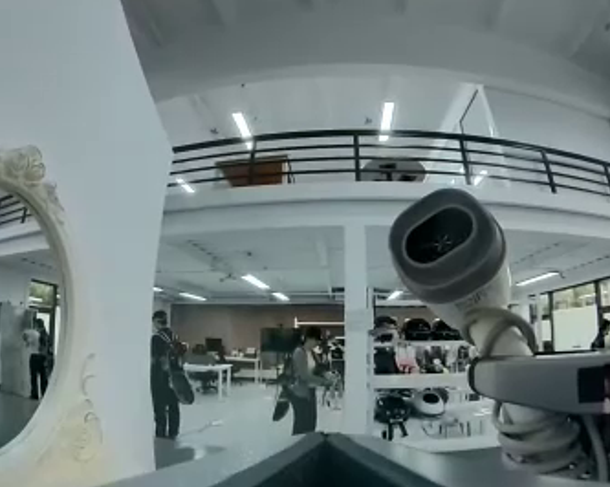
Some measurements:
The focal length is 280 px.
> camera to the spot at x=544, y=273 distance pls
A. 8.1 meters
B. 4.3 meters
B
> which is nearer, the spot at x=187, y=83 or the spot at x=339, y=174
A. the spot at x=339, y=174
B. the spot at x=187, y=83
A
> How far away does the spot at x=312, y=48 sit from the point where this was shot?
A. 17.6 meters
B. 3.8 meters
C. 1.8 meters
D. 8.2 meters
B
> What depth does the camera see the spot at x=546, y=118 at?
A. 1.9 meters
B. 3.6 meters
C. 13.1 meters
D. 6.9 meters
B
> depth of the spot at x=532, y=97
A. 16.7 meters
B. 7.9 meters
C. 3.7 meters
D. 1.8 meters
C
> Calculate the distance from the spot at x=312, y=48 to the spot at x=187, y=83.
A. 1.1 meters
B. 2.0 meters
C. 0.6 meters
B
> Distance, the spot at x=392, y=107 to the spot at x=546, y=118?
A. 5.9 meters
B. 2.8 meters
C. 4.1 meters
D. 8.7 meters
B
> Depth reading at the spot at x=392, y=107?
A. 8.0 meters
B. 5.2 meters
B
